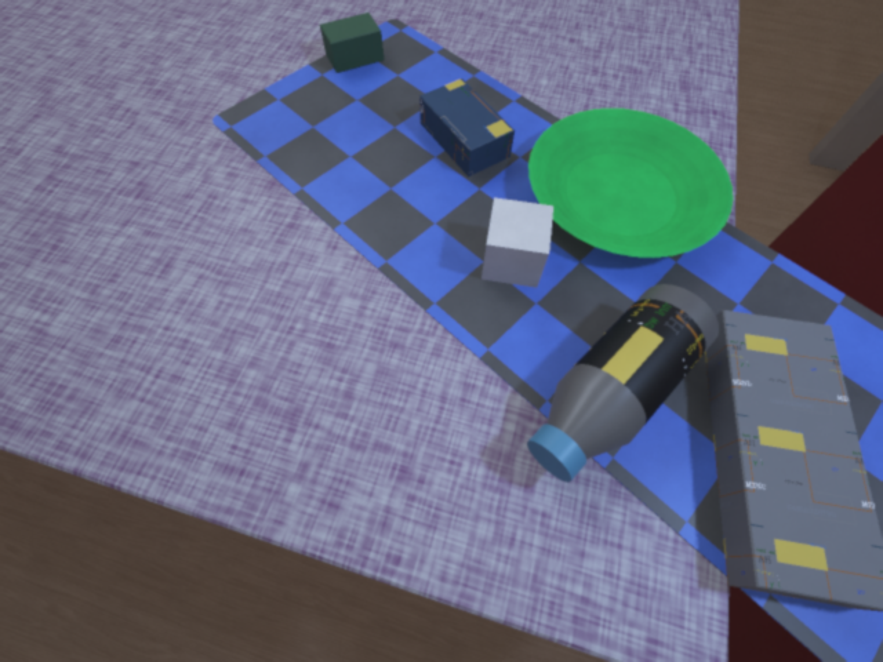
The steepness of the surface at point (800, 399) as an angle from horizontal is 0 deg.
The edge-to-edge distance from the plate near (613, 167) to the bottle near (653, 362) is 3.0 cm.
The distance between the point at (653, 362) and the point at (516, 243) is 11.0 cm.
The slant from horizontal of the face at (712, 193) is 33 deg.
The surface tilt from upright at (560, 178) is 63 deg.
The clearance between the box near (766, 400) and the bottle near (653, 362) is 0.8 cm.
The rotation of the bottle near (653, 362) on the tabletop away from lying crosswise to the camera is 45 deg.
